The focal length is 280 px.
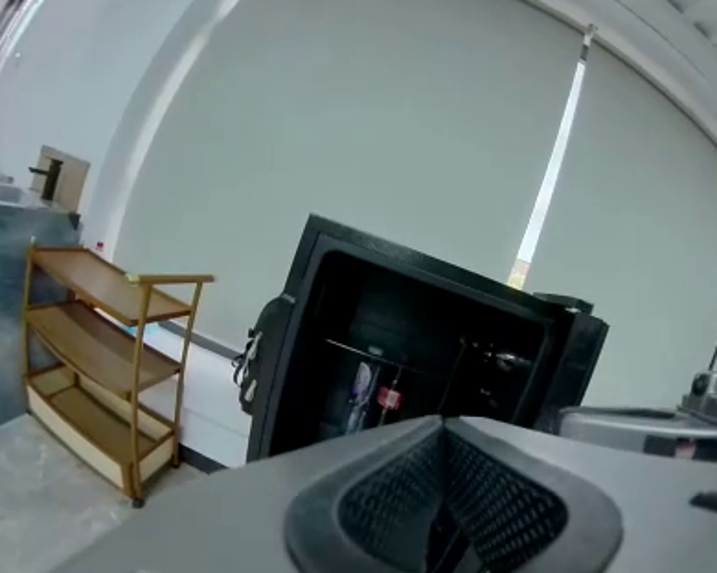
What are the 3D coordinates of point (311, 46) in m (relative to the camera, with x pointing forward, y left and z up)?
(1.069, 0.280, 1.072)

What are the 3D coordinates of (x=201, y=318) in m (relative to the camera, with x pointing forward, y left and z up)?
(1.221, 0.697, -0.138)

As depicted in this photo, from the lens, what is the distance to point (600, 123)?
0.899m

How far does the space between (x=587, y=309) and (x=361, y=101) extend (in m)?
1.170

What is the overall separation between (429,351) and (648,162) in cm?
156.2

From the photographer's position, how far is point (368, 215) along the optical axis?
1.098 metres

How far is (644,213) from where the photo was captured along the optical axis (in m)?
0.900

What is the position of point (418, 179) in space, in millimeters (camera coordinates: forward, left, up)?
(1060, -225, 436)

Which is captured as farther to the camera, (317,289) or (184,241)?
(184,241)

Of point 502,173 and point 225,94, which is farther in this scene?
point 225,94

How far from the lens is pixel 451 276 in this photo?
337 millimetres

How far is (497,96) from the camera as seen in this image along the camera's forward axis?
0.980 metres

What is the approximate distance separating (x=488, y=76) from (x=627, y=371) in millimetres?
1685

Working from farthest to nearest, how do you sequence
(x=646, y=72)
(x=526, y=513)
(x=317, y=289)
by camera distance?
(x=646, y=72)
(x=317, y=289)
(x=526, y=513)

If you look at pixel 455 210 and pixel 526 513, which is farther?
pixel 455 210

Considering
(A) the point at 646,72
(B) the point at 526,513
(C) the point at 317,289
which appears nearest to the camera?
(B) the point at 526,513

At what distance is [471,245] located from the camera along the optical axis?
1052mm

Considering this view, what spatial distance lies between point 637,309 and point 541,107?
3.765 feet

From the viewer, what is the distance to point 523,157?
988 millimetres

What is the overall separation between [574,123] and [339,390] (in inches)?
58.39

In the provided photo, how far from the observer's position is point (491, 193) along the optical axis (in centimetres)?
102.3

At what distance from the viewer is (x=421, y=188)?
1.061m

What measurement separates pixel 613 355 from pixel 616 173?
94.9cm
